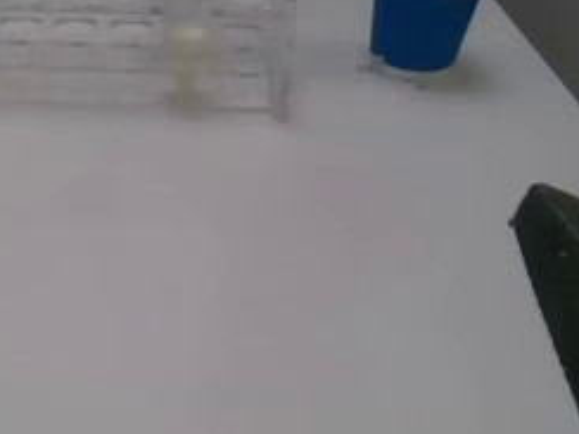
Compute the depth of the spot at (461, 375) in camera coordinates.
13.4in
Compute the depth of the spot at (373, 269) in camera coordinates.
15.3in
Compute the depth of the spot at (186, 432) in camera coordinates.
11.7in
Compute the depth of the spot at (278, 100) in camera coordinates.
19.2in
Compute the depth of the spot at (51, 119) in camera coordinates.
18.0in
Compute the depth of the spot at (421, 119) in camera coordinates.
19.9in
